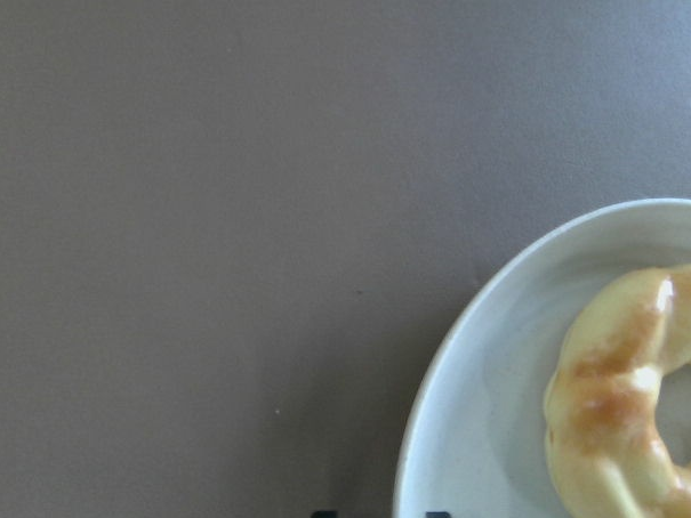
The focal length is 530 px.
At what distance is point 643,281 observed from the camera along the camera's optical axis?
0.174 m

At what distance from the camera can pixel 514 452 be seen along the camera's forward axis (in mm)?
178

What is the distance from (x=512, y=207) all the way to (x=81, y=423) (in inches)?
6.11

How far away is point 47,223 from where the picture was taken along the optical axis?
155mm

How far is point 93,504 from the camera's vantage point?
0.150 m

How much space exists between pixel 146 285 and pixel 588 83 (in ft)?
0.579

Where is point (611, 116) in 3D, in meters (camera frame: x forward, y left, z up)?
(0.205, -0.103, 0.055)

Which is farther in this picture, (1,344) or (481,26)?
(481,26)

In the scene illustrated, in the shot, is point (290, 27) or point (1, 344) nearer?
point (1, 344)

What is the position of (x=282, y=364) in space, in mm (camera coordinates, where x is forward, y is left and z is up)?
(166, 20, -33)

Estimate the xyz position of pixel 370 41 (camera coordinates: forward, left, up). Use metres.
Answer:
(0.184, -0.009, 0.076)

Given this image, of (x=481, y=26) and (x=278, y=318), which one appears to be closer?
(x=278, y=318)

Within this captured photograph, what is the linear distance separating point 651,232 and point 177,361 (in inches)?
6.25

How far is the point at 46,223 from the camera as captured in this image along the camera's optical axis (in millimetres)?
155

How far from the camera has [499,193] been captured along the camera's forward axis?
0.623 ft

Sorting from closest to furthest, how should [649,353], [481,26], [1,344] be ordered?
[1,344], [649,353], [481,26]

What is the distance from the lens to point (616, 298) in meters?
0.174

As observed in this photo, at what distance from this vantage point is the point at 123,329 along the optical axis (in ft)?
0.513

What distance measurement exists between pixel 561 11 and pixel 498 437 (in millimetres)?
161

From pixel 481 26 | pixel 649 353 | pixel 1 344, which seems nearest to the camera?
pixel 1 344

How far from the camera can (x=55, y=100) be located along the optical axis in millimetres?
158

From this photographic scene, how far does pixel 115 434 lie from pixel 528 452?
0.131 m
